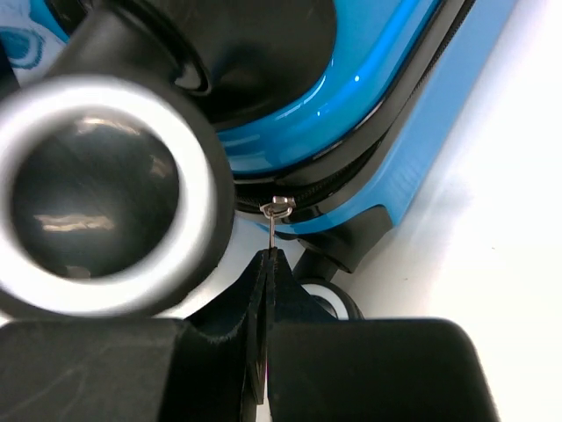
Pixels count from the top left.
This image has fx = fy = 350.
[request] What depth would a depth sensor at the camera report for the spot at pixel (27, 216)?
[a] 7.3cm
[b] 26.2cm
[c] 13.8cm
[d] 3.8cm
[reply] a
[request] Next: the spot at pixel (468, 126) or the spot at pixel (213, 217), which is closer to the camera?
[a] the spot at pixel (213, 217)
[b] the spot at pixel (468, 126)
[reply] a
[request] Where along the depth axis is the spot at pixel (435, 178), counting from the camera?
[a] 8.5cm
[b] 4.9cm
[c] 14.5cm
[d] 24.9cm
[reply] d
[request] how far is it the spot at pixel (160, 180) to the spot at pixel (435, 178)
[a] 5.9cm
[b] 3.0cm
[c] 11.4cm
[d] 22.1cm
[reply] d
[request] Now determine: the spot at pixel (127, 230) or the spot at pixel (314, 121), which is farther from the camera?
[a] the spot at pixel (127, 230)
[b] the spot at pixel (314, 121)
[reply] b
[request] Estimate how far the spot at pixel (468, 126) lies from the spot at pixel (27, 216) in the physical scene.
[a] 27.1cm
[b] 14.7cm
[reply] a
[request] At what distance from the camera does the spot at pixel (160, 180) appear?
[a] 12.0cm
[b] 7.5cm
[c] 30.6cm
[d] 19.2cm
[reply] b
